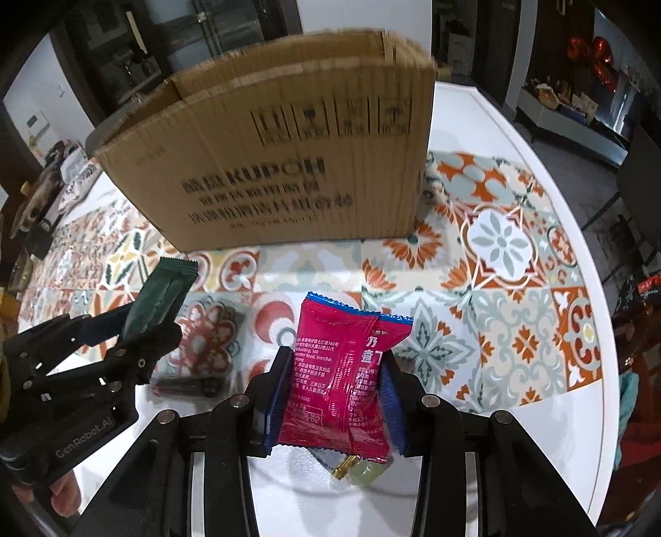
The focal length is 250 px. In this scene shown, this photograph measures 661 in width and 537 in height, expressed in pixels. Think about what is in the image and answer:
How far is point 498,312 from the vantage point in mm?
177

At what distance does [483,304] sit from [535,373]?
0.077 meters

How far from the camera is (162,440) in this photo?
0.168 ft

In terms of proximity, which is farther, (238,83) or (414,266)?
(414,266)

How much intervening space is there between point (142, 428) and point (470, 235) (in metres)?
0.365

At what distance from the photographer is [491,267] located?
0.639 ft

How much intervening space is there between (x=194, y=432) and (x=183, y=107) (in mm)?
149

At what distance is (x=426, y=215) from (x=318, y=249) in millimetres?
107

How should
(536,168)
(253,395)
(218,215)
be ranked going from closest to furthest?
(253,395)
(218,215)
(536,168)

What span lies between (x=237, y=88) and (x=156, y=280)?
5.18 inches

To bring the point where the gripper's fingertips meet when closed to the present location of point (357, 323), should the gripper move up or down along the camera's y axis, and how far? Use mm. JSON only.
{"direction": "up", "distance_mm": 19}

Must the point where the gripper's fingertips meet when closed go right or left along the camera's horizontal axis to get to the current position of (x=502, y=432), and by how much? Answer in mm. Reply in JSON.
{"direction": "right", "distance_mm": 50}

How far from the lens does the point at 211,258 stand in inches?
9.19

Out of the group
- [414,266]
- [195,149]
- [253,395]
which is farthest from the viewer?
[414,266]

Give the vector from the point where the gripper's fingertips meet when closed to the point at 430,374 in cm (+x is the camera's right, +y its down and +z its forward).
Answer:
(6.8, 2.8, 3.7)

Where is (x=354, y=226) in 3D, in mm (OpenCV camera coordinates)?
(16, -46, 199)

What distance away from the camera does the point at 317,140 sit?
0.405ft

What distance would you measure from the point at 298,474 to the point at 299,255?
0.589 ft

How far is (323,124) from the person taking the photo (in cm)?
11.4

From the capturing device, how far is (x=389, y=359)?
10.0cm

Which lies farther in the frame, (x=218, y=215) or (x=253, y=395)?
(x=218, y=215)

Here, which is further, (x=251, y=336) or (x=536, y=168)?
(x=536, y=168)

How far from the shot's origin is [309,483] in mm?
140

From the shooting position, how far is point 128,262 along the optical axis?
0.837 ft

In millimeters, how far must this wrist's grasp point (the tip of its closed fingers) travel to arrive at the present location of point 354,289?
81

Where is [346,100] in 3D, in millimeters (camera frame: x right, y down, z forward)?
(6, -89, 100)

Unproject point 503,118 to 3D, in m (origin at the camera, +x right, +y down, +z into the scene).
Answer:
(0.306, -0.301, 0.309)
